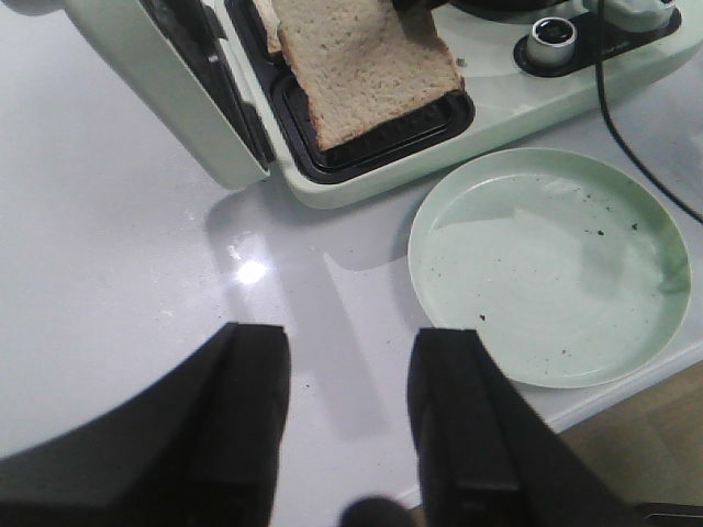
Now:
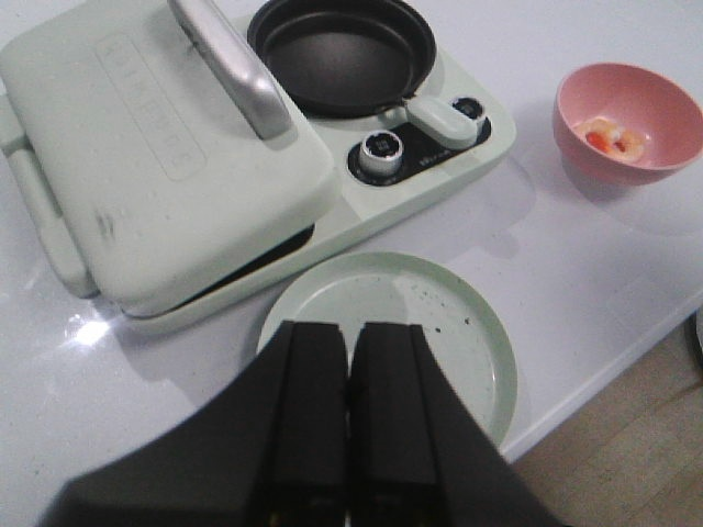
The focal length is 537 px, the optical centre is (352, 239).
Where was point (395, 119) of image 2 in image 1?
[568, 11]
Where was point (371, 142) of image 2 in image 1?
[542, 28]
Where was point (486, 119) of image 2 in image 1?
[674, 8]
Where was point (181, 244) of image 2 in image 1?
[348, 115]
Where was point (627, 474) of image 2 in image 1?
out of view
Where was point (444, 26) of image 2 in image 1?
out of view
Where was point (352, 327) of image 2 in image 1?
[505, 223]
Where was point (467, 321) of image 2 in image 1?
[635, 227]
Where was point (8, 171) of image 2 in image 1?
hidden
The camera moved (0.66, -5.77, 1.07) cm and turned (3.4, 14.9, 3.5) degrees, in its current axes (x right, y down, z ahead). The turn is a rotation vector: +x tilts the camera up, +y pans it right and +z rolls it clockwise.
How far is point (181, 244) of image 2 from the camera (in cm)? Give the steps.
Match in image 1: (348, 115)
Lens distortion: small
Corrected for the turn = (348, 115) rotated by (-3.4, -14.9, -3.5) degrees = (199, 149)
Disparity in y = 149 - 244 = -95 px
Pixels from centre = 149 - 239 = -90 px
Depth = (focal length * move down - pixels from centre * move ahead) / disparity = (537 * (-5.77) - (-90) * 1.07) / (-95) = (-3098.49 - (-96.3)) / (-95) = -3002.19 / (-95) = 31.6 cm
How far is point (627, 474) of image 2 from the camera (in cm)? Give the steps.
Match in image 1: out of view, so can't triangulate
Depth by eye ≈ 112.9 cm
